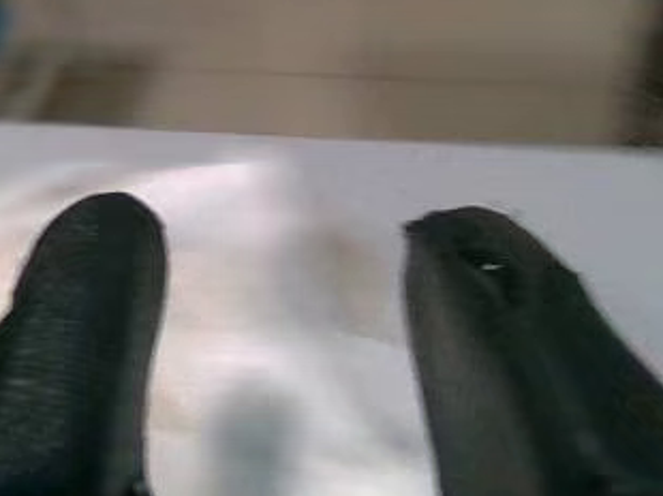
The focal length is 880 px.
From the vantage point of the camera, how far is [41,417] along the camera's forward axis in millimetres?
60

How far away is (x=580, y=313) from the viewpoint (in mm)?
79

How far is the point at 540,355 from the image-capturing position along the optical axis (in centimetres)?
7.3

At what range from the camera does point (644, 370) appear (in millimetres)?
76

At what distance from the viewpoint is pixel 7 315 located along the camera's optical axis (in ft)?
0.235

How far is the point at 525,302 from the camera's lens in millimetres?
79

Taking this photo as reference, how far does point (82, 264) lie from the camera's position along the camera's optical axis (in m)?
0.076

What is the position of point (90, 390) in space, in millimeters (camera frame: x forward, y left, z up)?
(64, 18, -11)

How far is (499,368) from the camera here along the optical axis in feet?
0.246

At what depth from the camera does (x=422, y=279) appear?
95mm
